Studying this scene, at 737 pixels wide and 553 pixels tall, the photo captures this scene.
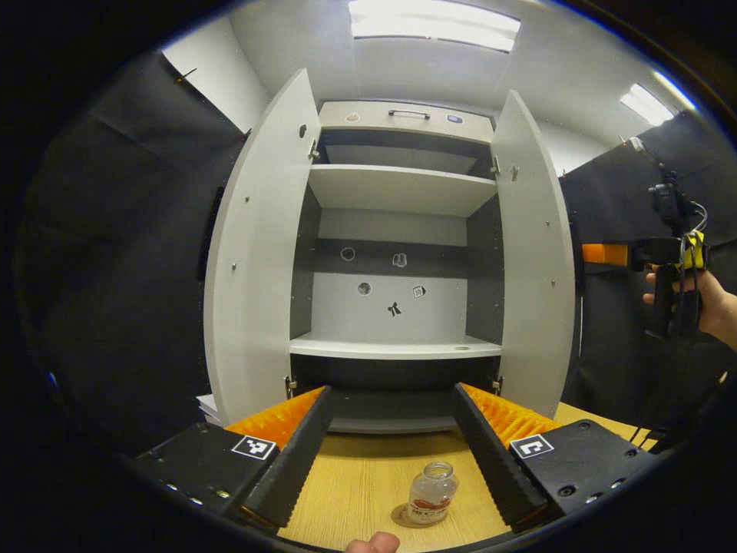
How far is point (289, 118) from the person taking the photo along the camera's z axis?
1.040 ft

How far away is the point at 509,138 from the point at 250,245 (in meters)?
0.58

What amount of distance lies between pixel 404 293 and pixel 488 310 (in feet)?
0.83

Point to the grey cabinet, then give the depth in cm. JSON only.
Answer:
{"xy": [398, 230], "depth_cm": 74.0}

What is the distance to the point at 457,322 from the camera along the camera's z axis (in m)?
0.73

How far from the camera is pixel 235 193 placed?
224 millimetres

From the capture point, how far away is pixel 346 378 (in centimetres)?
69.3

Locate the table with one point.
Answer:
[364, 477]

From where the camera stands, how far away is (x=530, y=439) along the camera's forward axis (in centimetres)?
6.0

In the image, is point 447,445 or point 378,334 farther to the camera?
point 378,334

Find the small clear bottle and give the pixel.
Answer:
[432, 493]

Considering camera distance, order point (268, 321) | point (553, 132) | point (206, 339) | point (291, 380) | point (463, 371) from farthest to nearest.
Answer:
point (553, 132)
point (463, 371)
point (291, 380)
point (268, 321)
point (206, 339)

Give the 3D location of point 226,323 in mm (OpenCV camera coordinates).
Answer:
(-148, 53, 223)

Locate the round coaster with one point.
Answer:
(402, 518)

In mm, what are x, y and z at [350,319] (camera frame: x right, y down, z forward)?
(-55, 142, 723)

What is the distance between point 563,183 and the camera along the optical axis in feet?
3.26

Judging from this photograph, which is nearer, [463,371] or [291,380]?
[291,380]

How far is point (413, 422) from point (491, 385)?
0.667 feet

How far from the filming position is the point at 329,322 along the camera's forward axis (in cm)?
72.2

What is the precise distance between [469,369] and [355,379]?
0.34 m

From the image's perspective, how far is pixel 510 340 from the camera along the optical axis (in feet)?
1.41
